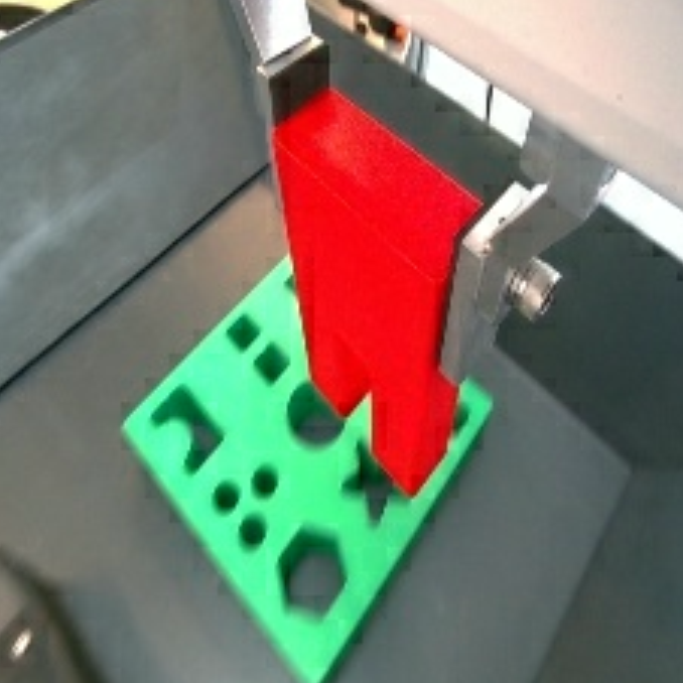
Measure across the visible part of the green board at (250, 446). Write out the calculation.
True span ≈ 23.5 cm
Edge pixels: (162, 388), (407, 549)
Span in the image = √((407 - 162)² + (549 - 388)²) = 293 px
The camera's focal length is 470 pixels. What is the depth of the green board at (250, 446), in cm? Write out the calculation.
Distance = focal length · true span / span in the image = 470 · 23.5 / 293 = 37.7 cm
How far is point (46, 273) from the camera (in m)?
0.484
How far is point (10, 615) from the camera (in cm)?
38.2
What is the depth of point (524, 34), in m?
0.072
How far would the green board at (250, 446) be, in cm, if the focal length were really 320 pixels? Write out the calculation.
Distance = focal length · true span / span in the image = 320 · 23.5 / 293 = 25.7 cm
